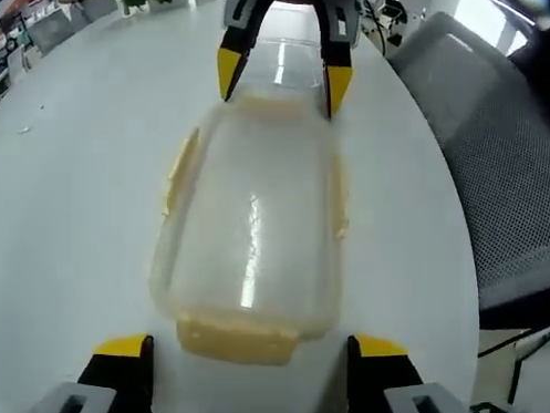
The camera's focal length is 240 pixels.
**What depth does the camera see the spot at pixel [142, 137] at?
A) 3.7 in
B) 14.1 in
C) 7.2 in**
C

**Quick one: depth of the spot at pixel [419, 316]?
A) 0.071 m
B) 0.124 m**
B

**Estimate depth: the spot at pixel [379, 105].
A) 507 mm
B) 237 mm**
B

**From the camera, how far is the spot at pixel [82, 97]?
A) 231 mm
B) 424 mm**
A

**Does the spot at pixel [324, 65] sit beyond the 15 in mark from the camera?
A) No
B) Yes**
A

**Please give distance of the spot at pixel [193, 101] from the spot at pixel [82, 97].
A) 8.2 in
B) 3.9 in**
A

